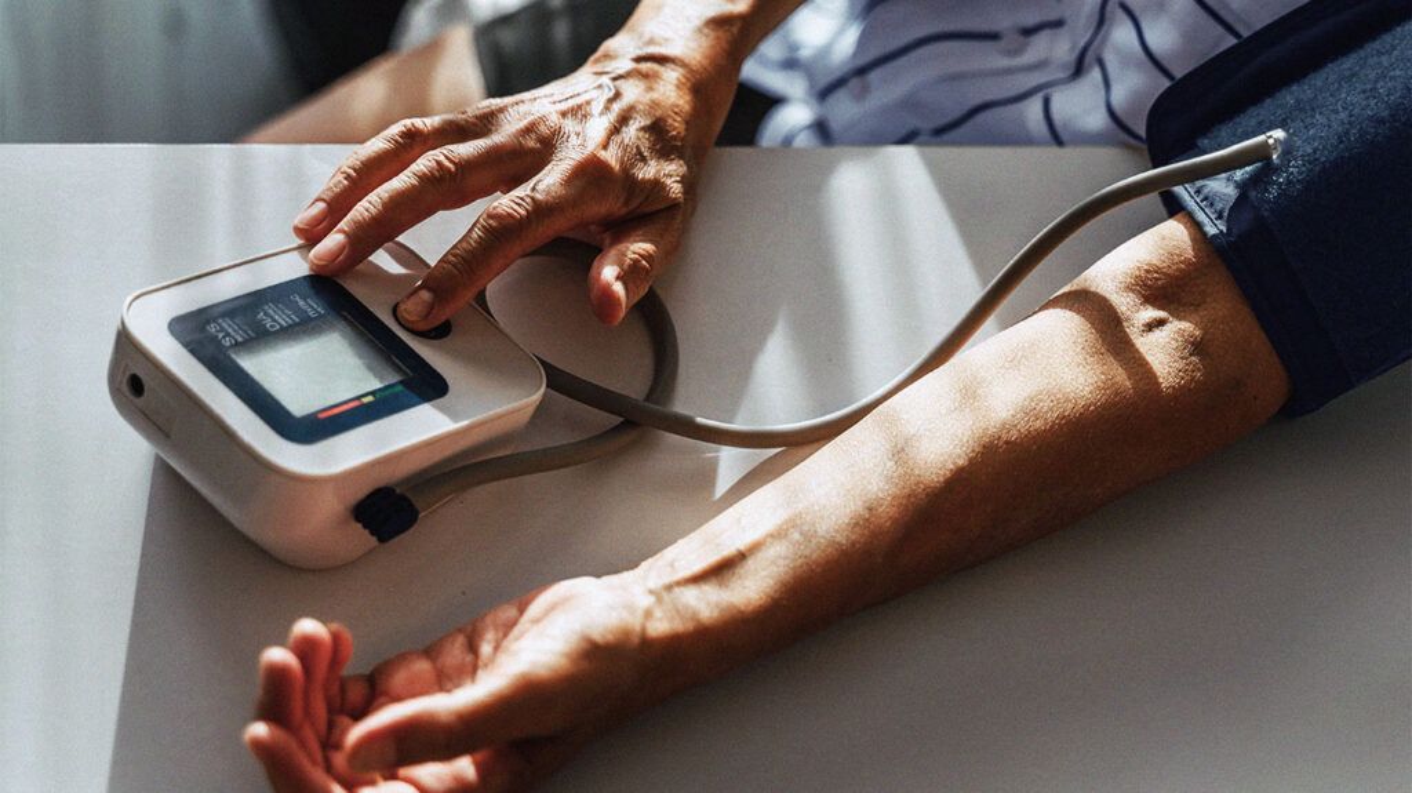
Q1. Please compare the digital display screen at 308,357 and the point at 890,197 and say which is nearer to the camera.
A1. I'd say the digital display screen at 308,357.

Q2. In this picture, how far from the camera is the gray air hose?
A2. The camera is 0.680 meters from the gray air hose.

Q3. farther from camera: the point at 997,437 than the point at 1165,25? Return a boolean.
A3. false

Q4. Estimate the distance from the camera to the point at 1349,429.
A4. It's roughly 0.711 meters from the lens.

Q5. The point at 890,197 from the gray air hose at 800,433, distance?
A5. It's about 0.136 meters.

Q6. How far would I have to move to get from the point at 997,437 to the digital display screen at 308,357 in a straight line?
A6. I'd say 0.232 meters.

